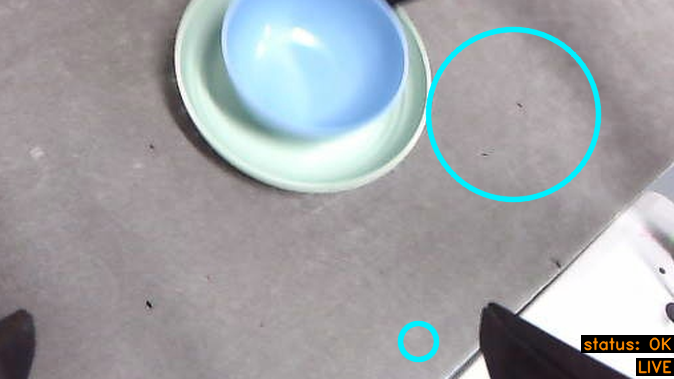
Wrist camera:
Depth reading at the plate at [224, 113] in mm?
467

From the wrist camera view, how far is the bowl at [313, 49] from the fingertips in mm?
418

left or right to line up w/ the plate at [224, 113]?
left

